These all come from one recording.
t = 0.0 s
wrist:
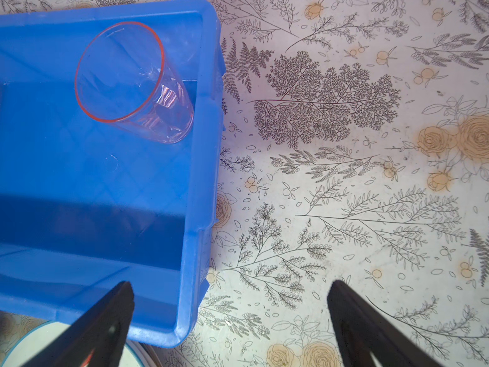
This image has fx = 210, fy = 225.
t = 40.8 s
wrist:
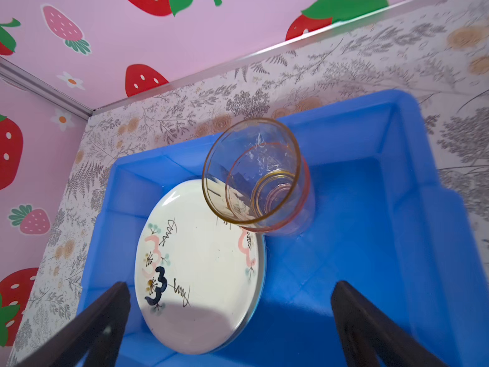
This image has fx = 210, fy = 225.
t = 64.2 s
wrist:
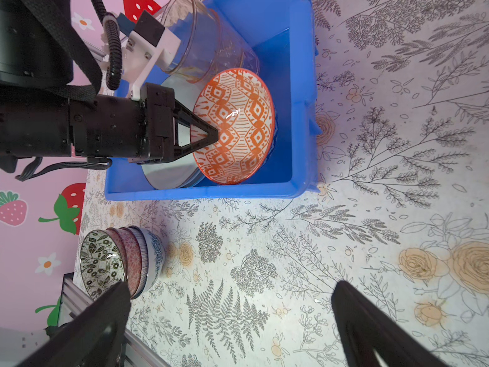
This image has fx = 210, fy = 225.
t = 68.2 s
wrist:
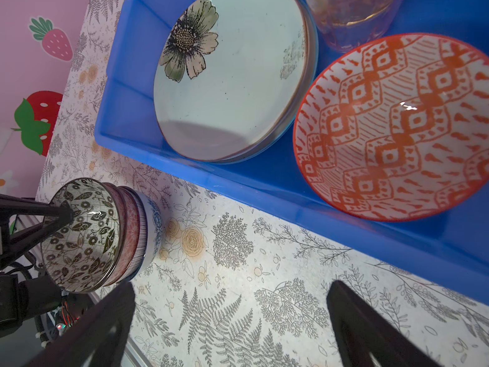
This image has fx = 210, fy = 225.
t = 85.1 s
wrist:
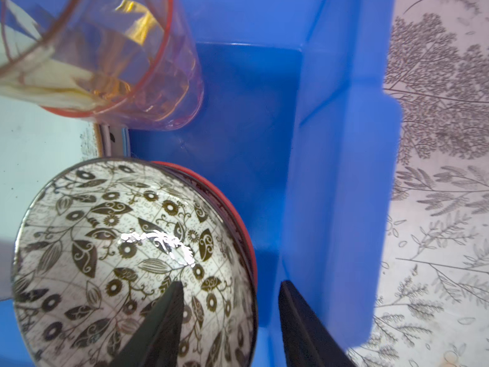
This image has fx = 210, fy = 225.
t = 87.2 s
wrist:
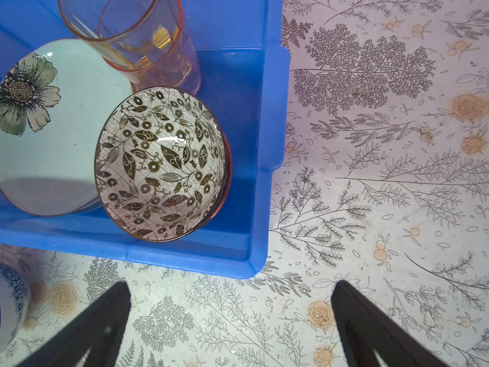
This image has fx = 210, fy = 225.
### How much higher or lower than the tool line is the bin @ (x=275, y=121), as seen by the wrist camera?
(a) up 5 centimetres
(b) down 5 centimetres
(a)

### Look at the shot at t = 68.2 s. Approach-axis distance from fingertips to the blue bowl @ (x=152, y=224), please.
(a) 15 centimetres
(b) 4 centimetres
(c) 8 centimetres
(a)

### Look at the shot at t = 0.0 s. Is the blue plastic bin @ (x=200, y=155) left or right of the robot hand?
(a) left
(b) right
(a)

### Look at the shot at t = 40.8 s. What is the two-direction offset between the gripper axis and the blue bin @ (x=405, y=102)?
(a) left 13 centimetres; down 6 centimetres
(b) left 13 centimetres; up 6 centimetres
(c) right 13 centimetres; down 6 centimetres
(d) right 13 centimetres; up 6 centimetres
(d)

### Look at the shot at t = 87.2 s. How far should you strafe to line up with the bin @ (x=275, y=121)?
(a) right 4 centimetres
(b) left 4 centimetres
(a)

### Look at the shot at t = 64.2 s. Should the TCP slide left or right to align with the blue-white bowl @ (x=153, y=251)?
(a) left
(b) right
(a)

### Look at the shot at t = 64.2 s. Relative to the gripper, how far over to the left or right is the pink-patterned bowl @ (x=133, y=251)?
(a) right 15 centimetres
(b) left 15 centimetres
(b)

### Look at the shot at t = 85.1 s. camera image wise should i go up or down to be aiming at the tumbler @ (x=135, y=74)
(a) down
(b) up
(b)

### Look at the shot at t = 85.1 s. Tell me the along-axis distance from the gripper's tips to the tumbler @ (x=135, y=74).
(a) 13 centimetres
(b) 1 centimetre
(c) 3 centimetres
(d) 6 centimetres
(c)

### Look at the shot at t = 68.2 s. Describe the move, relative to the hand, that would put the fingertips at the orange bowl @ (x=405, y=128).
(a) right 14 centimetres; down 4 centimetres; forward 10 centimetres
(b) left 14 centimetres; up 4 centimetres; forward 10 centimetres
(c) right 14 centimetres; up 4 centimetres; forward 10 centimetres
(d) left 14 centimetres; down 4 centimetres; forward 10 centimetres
(c)

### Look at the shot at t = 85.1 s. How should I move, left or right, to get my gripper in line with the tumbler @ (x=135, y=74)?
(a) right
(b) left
(b)

